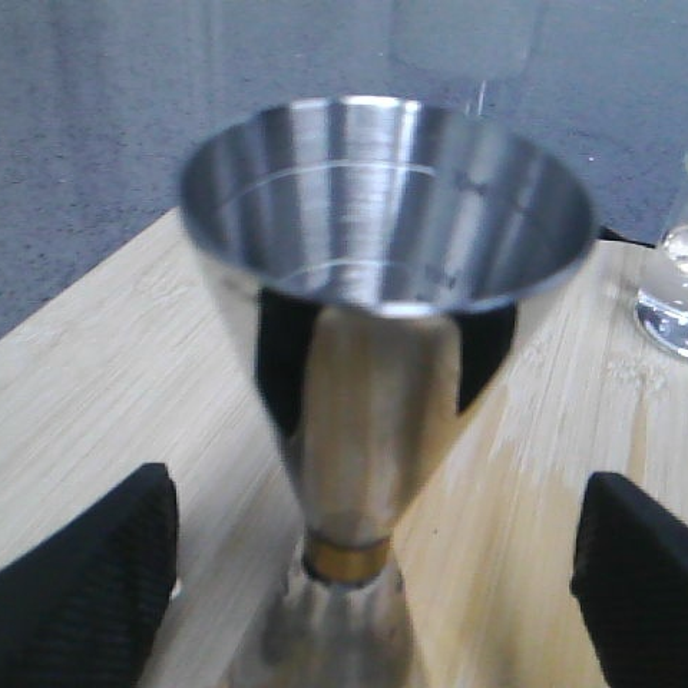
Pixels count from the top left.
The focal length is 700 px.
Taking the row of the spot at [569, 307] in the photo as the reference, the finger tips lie below it.
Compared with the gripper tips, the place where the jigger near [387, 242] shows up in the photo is higher.
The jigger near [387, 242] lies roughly 0.047 m from the fingertips.
